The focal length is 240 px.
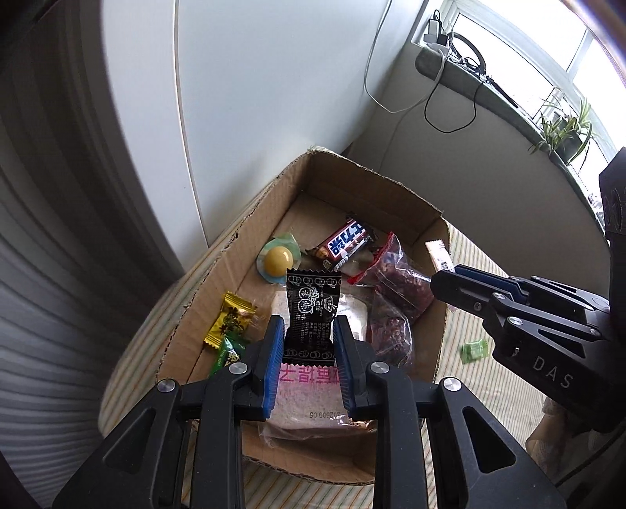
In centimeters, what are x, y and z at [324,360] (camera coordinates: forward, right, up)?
(11.1, 0.8, -5.0)

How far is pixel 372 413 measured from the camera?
0.212 ft

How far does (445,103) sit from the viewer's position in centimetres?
44.7

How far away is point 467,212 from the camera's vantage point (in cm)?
62.3

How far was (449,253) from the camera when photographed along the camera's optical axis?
0.663ft

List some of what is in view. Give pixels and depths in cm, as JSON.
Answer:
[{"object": "yellow jelly cup", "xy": [277, 261], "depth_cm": 20.7}, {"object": "yellow candy", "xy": [231, 319], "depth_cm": 17.7}, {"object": "black sachet", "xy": [310, 309], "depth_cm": 11.6}, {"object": "large wrapped bread slice", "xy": [308, 396], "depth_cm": 13.8}, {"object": "chocolate bar", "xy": [344, 244], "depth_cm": 22.1}]

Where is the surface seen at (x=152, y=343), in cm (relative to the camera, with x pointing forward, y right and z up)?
(16.6, -13.4, -7.2)

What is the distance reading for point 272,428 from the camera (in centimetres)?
12.5

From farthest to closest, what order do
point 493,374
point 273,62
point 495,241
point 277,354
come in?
point 495,241
point 493,374
point 273,62
point 277,354

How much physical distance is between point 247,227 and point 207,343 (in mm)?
96

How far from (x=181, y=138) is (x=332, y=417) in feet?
0.651

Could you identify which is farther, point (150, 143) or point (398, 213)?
point (398, 213)

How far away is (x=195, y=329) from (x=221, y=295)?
3.6cm

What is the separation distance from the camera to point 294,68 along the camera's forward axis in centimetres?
16.7

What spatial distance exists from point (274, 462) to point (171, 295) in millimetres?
161

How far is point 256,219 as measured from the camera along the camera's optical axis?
184mm

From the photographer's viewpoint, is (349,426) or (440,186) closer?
(349,426)

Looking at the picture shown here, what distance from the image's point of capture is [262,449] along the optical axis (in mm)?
113
